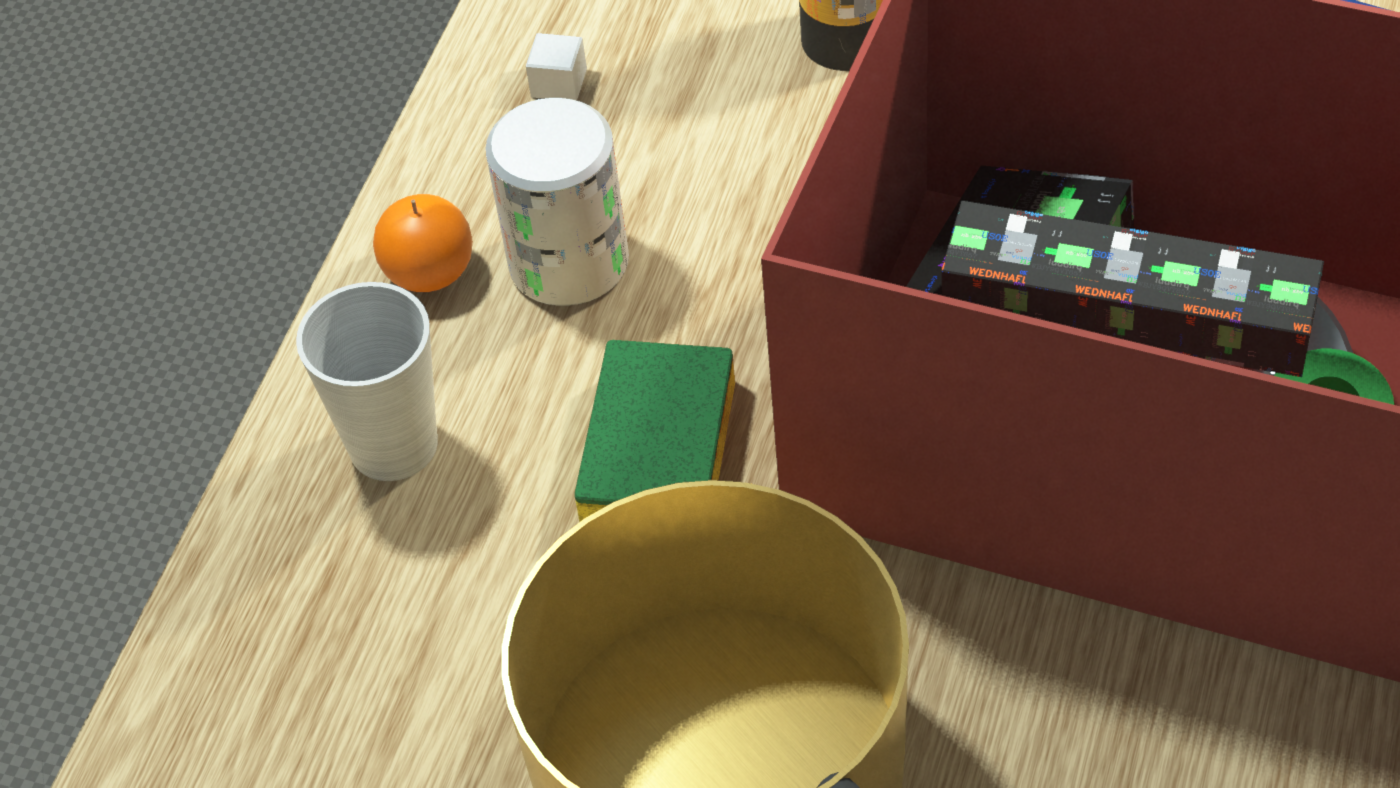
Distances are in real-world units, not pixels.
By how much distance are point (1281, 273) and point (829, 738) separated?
338 mm

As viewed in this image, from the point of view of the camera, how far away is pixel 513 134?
4.859 ft

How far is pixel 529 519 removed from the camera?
1.45 meters

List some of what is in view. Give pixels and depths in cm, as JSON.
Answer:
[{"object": "cup", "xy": [370, 348], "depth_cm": 146.0}, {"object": "cube", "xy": [556, 66], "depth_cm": 162.5}]

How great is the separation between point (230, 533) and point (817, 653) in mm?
346

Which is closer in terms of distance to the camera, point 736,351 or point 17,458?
point 736,351

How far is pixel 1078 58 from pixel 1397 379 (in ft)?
0.85

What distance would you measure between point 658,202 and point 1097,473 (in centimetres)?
40.3

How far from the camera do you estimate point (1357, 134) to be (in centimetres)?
140.7

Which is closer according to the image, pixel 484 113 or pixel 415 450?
pixel 415 450

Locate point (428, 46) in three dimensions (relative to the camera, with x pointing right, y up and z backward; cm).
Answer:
(-30.4, 39.0, -286.5)

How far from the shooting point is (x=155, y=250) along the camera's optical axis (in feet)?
8.87

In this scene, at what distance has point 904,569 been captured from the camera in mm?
1409

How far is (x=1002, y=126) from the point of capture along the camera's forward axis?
150.5 cm

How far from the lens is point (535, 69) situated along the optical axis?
1.63 metres

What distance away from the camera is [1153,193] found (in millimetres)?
1502

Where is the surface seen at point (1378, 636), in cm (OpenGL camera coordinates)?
(35.0, -12.5, -131.7)

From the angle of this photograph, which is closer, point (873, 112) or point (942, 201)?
point (873, 112)
